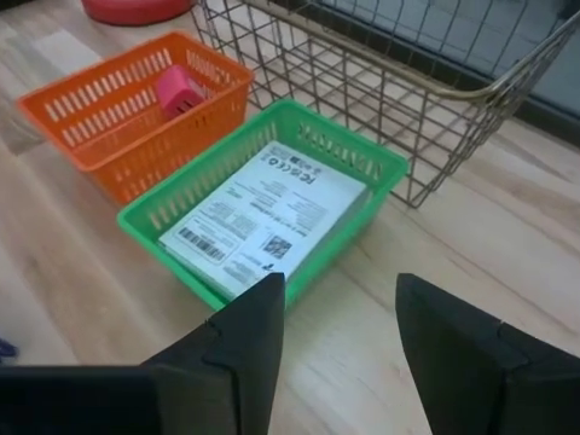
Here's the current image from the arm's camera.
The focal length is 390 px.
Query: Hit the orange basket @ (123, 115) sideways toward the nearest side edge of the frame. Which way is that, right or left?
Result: left
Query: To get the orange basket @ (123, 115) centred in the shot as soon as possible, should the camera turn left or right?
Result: left
